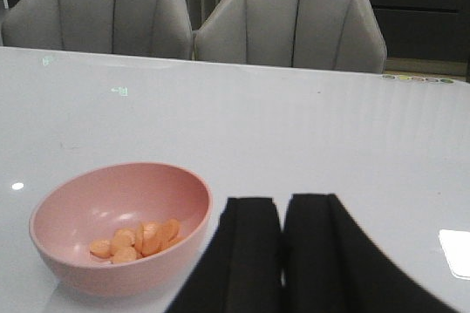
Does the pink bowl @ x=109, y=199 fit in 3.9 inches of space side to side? No
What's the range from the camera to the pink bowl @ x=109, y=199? 15.5 inches
